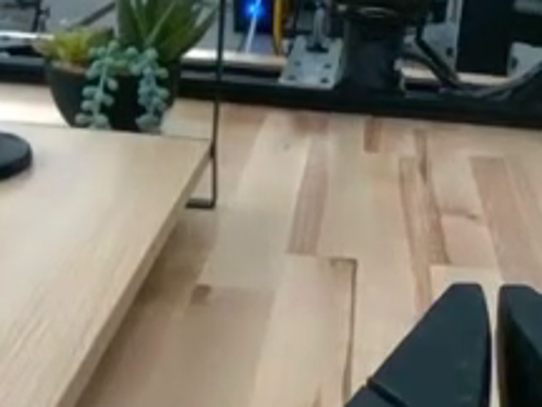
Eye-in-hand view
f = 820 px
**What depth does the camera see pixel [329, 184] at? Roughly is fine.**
59 cm

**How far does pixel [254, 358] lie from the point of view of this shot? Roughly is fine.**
42 cm

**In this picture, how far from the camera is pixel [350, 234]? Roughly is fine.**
53 cm

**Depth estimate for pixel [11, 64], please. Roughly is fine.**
71 cm

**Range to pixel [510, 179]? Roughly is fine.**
60 cm

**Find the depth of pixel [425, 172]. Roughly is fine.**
61 cm

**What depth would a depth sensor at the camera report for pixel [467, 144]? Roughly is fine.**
66 cm

